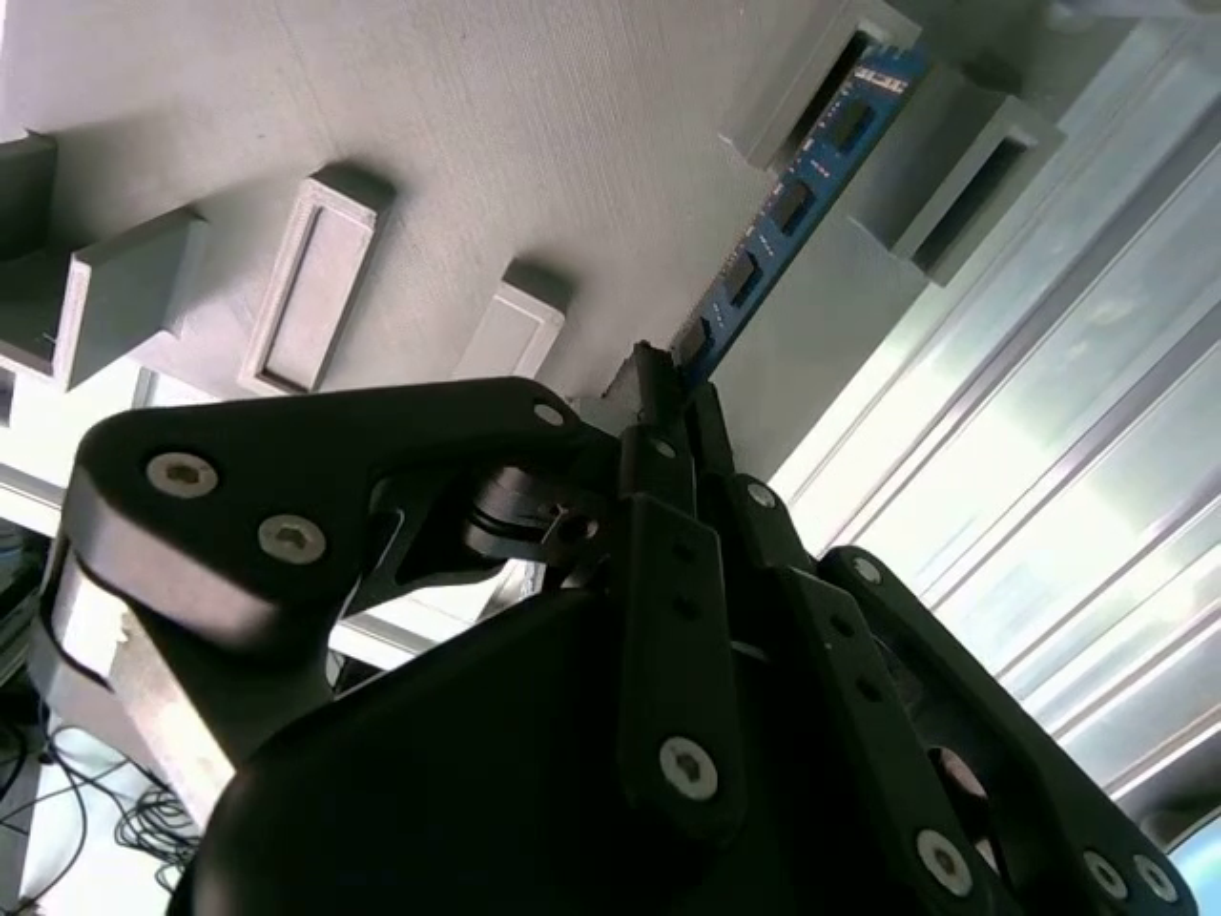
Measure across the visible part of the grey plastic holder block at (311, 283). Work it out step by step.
True span: about 1.9 cm
Edge pixels: (273, 269), (353, 299)
Span in pixels = sqrt((353 - 273)^2 + (299 - 269)^2) = 85 px
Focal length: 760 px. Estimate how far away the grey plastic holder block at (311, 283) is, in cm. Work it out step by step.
Depth = focal length * true span / span in pixels = 760 * 1.9 / 85 = 17.0 cm
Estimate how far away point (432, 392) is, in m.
0.107
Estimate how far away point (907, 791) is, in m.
0.073
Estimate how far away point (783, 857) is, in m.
0.068
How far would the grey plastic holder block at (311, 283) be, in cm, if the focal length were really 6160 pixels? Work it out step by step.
Depth = focal length * true span / span in pixels = 6160 * 1.9 / 85 = 137.7 cm
